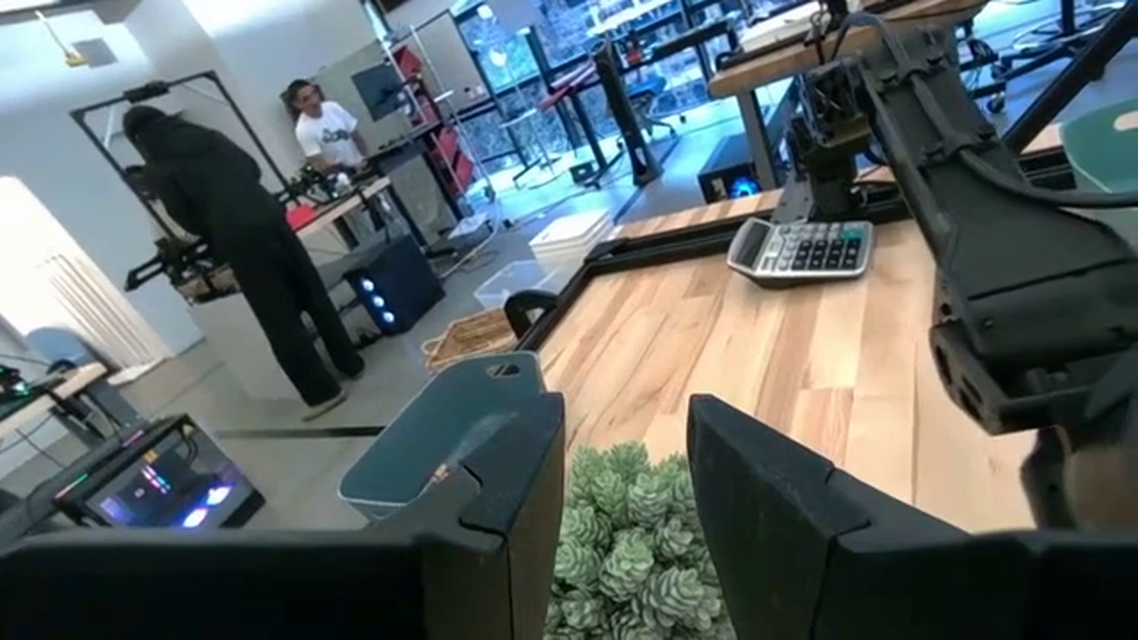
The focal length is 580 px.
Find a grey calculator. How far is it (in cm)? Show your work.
Position in the image: (788, 255)
Edge pixels: (728, 252), (870, 255)
Size in pixels = √((870 − 728)² + (255 − 252)²) = 142 px
Physical size ≈ 15.1 cm
Depth = focal length × physical size ÷ size in pixels = 580 × 15.1 ÷ 142 = 61.7 cm
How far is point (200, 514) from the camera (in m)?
2.538
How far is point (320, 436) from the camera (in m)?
3.025
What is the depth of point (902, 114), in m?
0.299
